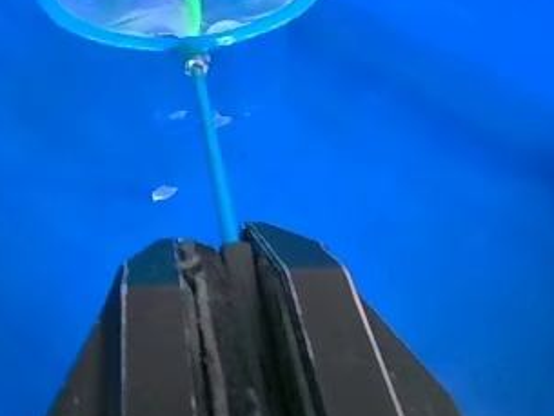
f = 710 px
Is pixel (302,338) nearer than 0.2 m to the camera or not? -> Yep.
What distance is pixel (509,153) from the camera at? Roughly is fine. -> The depth is 22 cm.
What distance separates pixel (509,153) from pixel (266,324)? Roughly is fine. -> Approximately 17 cm.
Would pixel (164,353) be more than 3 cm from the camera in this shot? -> Yep.
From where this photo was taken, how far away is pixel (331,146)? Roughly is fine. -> Approximately 22 cm.
